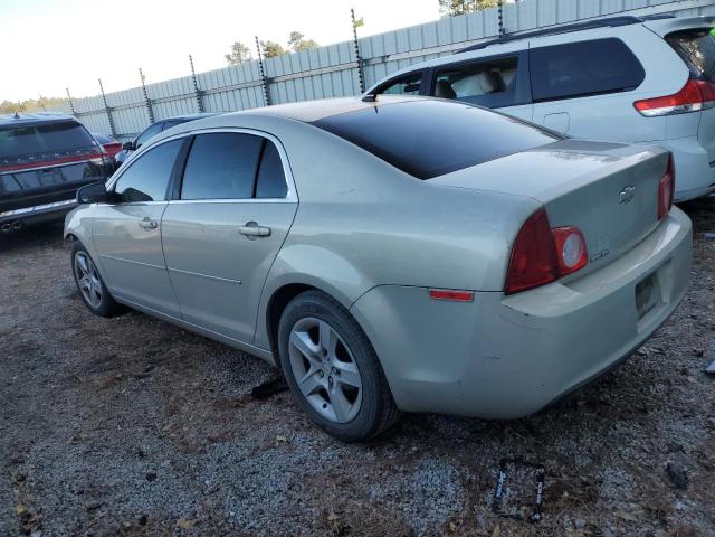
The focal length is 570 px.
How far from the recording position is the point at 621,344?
7.13ft

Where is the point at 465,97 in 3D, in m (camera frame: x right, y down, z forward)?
(1.16, -1.83, 6.16)

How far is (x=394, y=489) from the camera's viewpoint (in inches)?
93.6

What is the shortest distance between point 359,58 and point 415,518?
445 inches

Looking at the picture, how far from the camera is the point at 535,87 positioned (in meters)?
5.45

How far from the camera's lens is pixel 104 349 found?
13.8ft

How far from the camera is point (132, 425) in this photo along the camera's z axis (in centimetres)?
312

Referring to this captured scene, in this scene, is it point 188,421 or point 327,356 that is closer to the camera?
point 327,356

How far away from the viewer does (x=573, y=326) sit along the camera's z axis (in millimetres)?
1964

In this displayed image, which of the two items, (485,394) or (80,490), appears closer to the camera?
(485,394)

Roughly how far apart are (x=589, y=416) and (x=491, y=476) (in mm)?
631

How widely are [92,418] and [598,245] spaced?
2788 millimetres

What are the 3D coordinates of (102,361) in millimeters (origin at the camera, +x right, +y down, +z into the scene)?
(-1786, 653, 4012)

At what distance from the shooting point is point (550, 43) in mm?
5355

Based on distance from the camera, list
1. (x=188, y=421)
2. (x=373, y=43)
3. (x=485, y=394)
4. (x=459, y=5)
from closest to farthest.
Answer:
1. (x=485, y=394)
2. (x=188, y=421)
3. (x=373, y=43)
4. (x=459, y=5)

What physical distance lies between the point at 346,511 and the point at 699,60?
4.62 meters

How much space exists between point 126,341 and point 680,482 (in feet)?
12.0

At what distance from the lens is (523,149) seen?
2.72 m

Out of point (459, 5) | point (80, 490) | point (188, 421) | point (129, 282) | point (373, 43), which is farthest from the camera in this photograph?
point (459, 5)

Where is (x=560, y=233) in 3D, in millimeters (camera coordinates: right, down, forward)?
(717, -124, 2027)

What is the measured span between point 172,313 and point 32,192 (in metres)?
5.27

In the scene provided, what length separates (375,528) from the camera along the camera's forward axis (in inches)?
85.5

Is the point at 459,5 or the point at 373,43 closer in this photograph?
the point at 373,43
